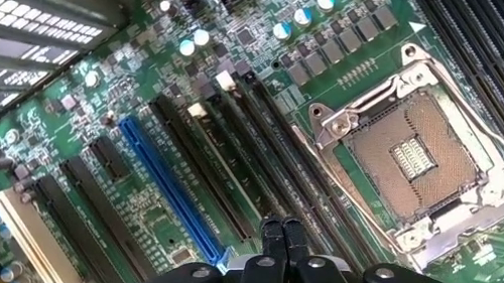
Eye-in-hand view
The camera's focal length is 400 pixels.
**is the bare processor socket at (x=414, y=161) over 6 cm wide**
Yes

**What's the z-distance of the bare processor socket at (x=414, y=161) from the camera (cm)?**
About 20.6 cm

